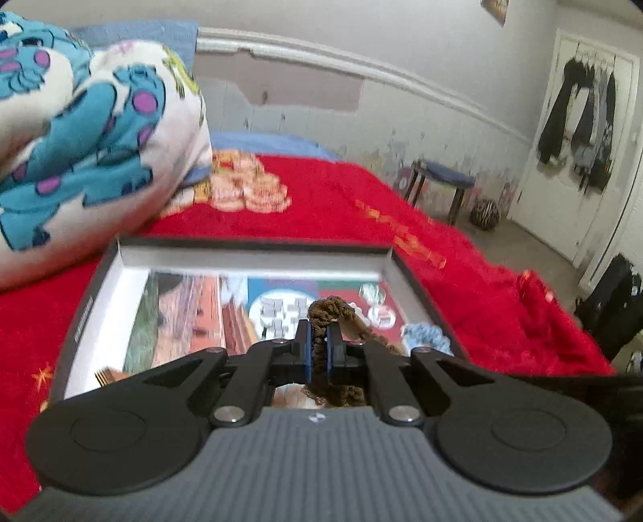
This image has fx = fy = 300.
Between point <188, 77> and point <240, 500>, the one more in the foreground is point <240, 500>.
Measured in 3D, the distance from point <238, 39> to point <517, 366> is 47 in.
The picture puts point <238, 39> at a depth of 33 in.
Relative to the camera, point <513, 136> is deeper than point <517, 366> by 66 in.
